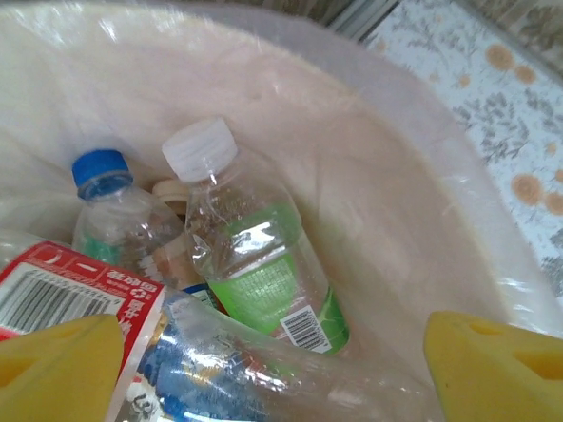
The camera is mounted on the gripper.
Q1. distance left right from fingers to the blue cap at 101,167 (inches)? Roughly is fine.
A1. left: 4 in

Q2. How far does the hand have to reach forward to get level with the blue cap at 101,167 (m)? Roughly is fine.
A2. roughly 0.12 m

